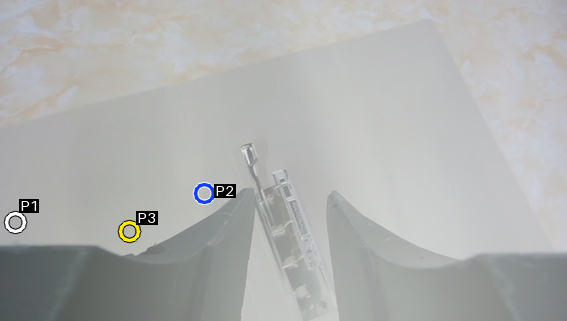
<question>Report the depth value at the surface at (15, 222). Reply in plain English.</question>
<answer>The camera is 18.9 cm from the surface at (15, 222).</answer>
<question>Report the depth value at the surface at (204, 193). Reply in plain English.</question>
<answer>About 21.4 cm from the camera.</answer>
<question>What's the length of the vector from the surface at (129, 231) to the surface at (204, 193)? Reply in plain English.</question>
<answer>Looks like 5.7 cm.</answer>
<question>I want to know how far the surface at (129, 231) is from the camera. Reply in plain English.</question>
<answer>19.9 cm from the camera.</answer>
